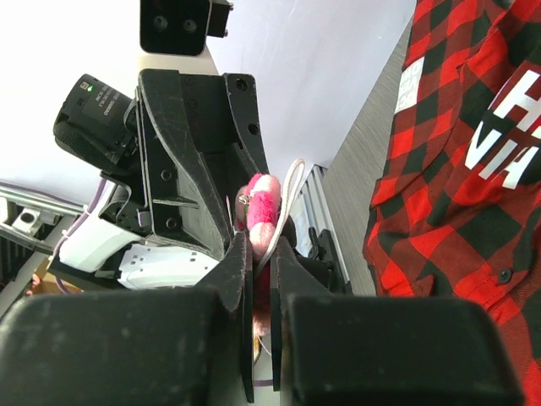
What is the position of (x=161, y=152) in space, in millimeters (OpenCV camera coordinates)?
(-68, -31, 204)

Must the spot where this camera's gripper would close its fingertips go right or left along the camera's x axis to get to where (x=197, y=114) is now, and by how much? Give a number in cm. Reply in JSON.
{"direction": "left", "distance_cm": 4.3}

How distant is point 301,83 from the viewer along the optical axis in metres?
0.620

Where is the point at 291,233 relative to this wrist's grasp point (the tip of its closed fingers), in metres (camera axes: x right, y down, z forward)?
(0.012, -0.002, 0.016)

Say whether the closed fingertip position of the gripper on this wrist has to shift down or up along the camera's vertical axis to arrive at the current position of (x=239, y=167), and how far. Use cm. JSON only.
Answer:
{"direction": "up", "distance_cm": 3.8}

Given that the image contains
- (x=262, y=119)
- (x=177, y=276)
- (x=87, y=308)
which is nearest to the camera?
(x=87, y=308)

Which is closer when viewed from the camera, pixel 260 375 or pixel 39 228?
pixel 260 375

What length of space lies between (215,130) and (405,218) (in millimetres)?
263

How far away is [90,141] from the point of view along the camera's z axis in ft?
0.810

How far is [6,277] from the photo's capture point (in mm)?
3380

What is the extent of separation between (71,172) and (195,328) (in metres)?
0.810

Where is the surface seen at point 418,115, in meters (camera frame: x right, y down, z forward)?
(0.185, -0.109, 0.413)

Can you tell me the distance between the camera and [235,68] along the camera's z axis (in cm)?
60.6

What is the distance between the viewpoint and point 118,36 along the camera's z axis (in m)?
0.562

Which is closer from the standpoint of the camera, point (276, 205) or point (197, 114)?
point (276, 205)

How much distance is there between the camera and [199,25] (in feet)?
0.689

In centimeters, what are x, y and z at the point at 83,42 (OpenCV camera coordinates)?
(-32.7, -27.7, 56.7)

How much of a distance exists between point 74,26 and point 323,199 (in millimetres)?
526

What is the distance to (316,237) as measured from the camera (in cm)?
55.8

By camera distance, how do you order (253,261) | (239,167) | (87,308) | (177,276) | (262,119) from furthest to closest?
(262,119)
(177,276)
(239,167)
(253,261)
(87,308)

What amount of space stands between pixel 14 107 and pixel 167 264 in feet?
1.543

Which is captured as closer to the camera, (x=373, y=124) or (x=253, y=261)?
(x=253, y=261)

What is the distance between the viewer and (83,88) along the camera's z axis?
0.810 feet

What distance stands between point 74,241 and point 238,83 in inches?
13.95

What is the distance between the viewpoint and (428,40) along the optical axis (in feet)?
1.436

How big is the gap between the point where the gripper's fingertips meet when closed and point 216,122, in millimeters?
98

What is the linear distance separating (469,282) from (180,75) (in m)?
0.265
